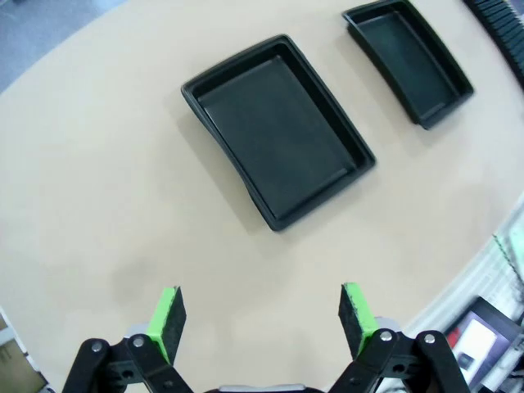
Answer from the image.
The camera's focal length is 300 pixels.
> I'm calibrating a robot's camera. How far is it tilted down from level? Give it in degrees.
approx. 82°
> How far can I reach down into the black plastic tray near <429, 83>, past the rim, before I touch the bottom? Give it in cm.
approx. 2.9cm
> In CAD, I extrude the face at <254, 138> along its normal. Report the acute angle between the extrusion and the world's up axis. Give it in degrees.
approx. 0°
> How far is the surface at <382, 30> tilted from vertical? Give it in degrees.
approx. 89°
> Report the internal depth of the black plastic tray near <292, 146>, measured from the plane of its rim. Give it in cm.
approx. 2.9cm
